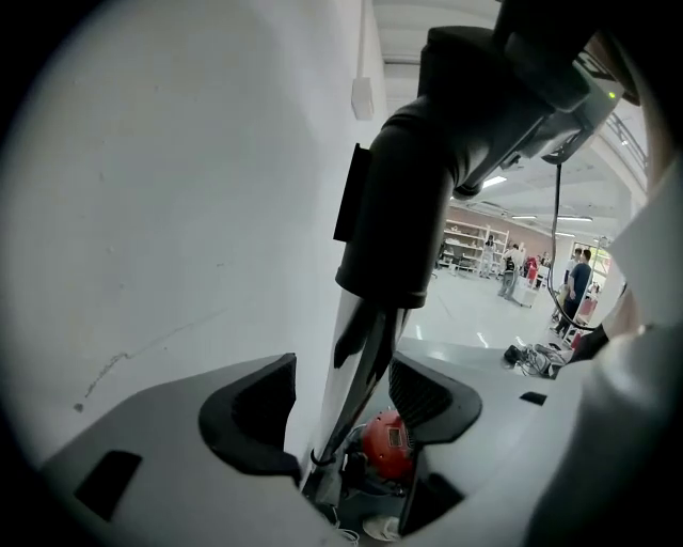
How far away from the viewer does the point at x=321, y=362 sit?
a: 83.0 cm b: 38.2 cm
b

please estimate depth for the point at x=476, y=246
a: 717.2 cm b: 478.9 cm
b

How much farther than the point at x=242, y=372 is the point at x=290, y=138 from the camera?
a: 7.6 cm b: 3.9 cm
a

